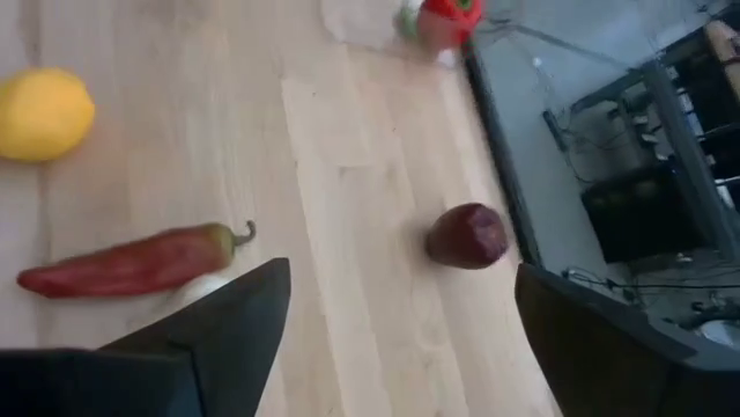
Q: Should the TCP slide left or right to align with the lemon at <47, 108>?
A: Left
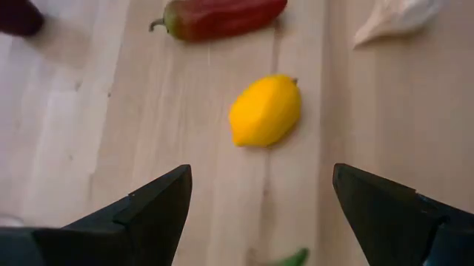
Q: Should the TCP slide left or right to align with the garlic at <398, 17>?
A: Right
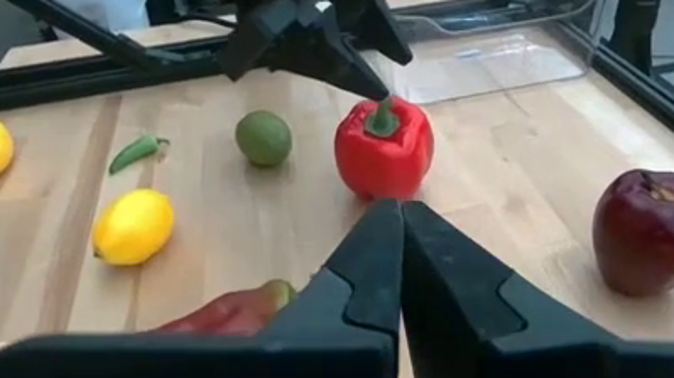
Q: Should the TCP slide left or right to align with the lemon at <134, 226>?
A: Left
